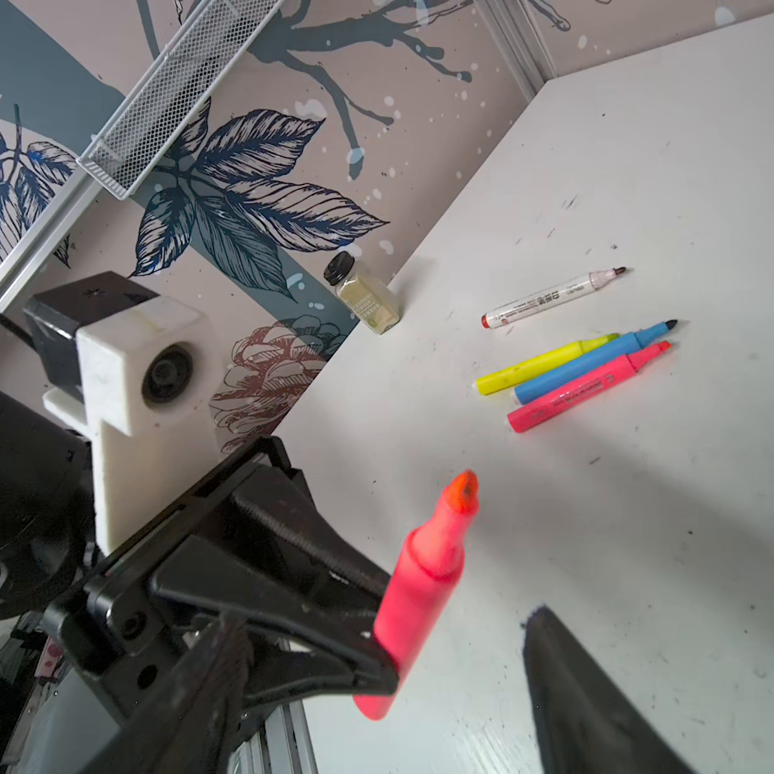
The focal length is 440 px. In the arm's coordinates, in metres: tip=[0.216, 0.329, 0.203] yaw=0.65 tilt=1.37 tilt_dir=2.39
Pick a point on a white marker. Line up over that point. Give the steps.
White marker: pixel (588, 283)
Where the gripper would land: (656, 768)
Error right in the image ≈ 0.081 m (as if seen from straight overhead; perspective puts the point's pixel left of the landing spot)
Error up in the image ≈ 0.295 m
Image right, in the arm's axes = (cos(yaw), sin(yaw)) = (cos(0.65), sin(0.65)) = (0.796, 0.605)
Image up, in the arm's axes = (-sin(yaw), cos(yaw)) = (-0.605, 0.796)
Move = error right × image right + error up × image up = 0.081 × (0.796, 0.605) + 0.295 × (-0.605, 0.796) = (-0.114, 0.284) m
New position = tip + move = (0.216, 0.329) + (-0.114, 0.284) = (0.102, 0.613) m
Distance to move = √((-0.114)² + 0.284²) = 0.306 m
Lined up before moving (within 0.02 m)? 0.306 ≥ 0.02, so no
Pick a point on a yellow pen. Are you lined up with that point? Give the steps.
Yellow pen: pixel (524, 372)
Where the gripper would land: (656, 768)
Error right in the image ≈ 0.006 m (as if seen from straight overhead; perspective puts the point's pixel left of the landing spot)
Error up in the image ≈ 0.237 m
Image right, in the arm's axes = (cos(yaw), sin(yaw)) = (cos(0.65), sin(0.65)) = (0.796, 0.605)
Image up, in the arm's axes = (-sin(yaw), cos(yaw)) = (-0.605, 0.796)
Move = error right × image right + error up × image up = 0.006 × (0.796, 0.605) + 0.237 × (-0.605, 0.796) = (-0.139, 0.192) m
New position = tip + move = (0.216, 0.329) + (-0.139, 0.192) = (0.077, 0.521) m
Distance to move = √((-0.139)² + 0.192²) = 0.237 m
Lined up (within 0.02 m)? 0.237 ≥ 0.02, so no
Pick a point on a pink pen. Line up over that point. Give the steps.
Pink pen: pixel (566, 396)
Where the gripper would land: (656, 768)
Error right in the image ≈ 0.028 m (as if seen from straight overhead; perspective puts the point's pixel left of the landing spot)
Error up in the image ≈ 0.194 m
Image right, in the arm's axes = (cos(yaw), sin(yaw)) = (cos(0.65), sin(0.65)) = (0.796, 0.605)
Image up, in the arm's axes = (-sin(yaw), cos(yaw)) = (-0.605, 0.796)
Move = error right × image right + error up × image up = 0.028 × (0.796, 0.605) + 0.194 × (-0.605, 0.796) = (-0.095, 0.171) m
New position = tip + move = (0.216, 0.329) + (-0.095, 0.171) = (0.121, 0.500) m
Distance to move = √((-0.095)² + 0.171²) = 0.196 m
Lined up before moving (within 0.02 m)? 0.196 ≥ 0.02, so no
